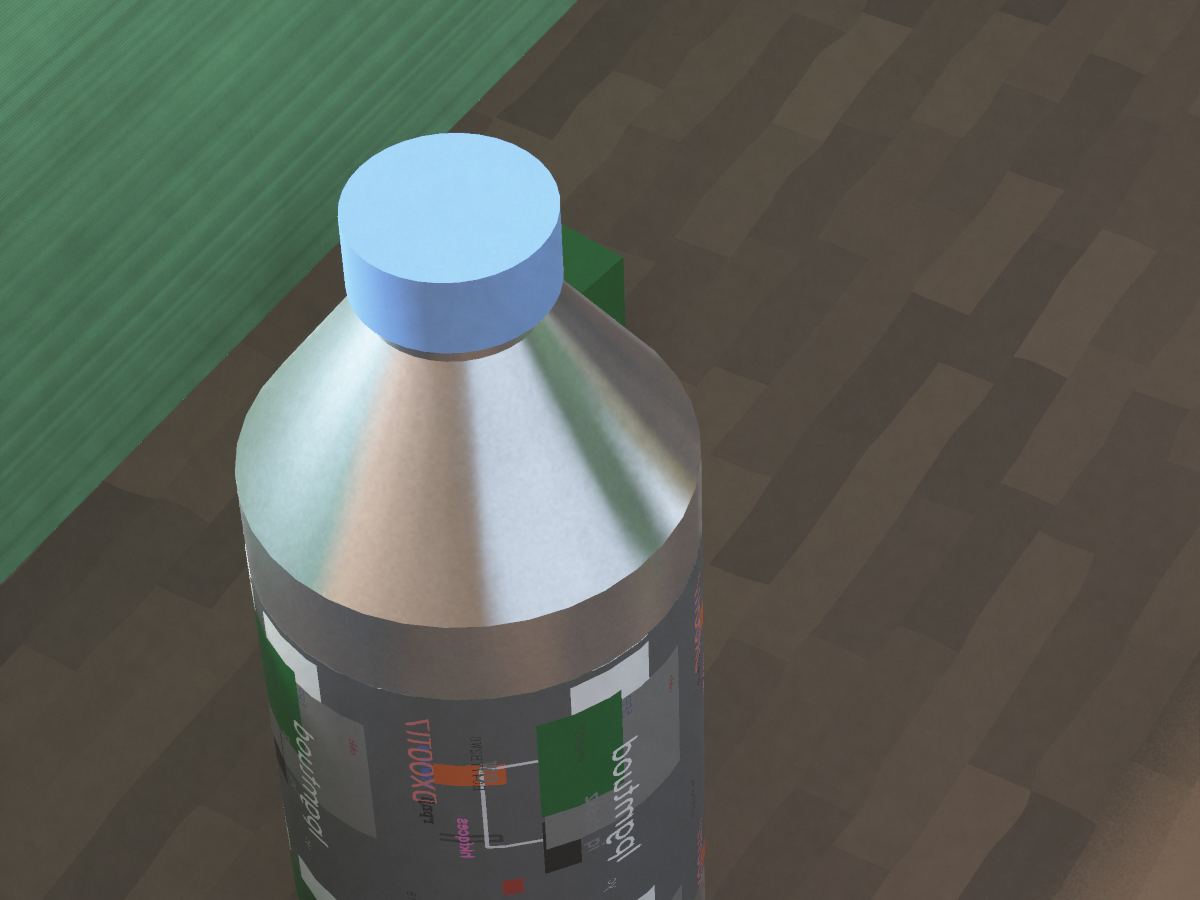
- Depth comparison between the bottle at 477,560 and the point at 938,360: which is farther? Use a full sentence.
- Seen from the camera, of the bottle at 477,560 and the point at 938,360 the further one is the point at 938,360.
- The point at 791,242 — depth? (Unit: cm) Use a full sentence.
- Along the camera's viewing axis, the point at 791,242 is 69.5cm out.
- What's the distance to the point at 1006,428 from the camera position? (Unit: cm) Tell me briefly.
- The point at 1006,428 appears at a camera distance of 65.8cm.
